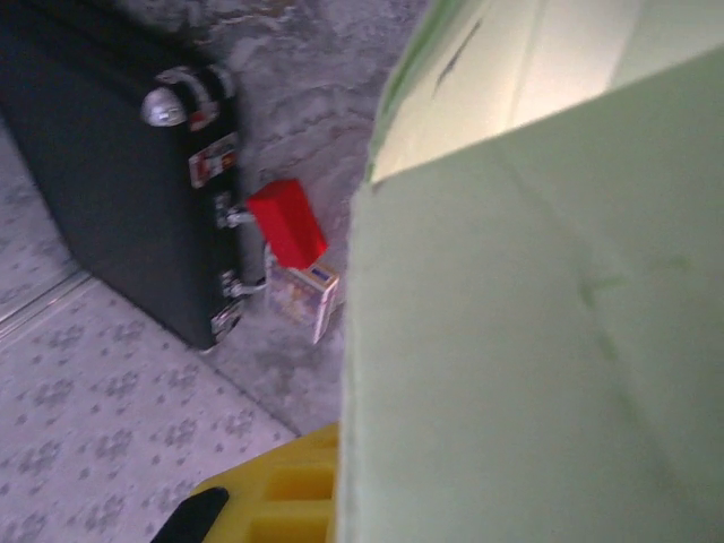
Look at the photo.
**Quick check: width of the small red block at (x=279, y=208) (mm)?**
Approx. 38 mm

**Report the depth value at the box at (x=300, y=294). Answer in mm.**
Approx. 375 mm

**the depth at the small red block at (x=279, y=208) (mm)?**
Approx. 303 mm

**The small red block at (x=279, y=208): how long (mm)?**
Approx. 65 mm

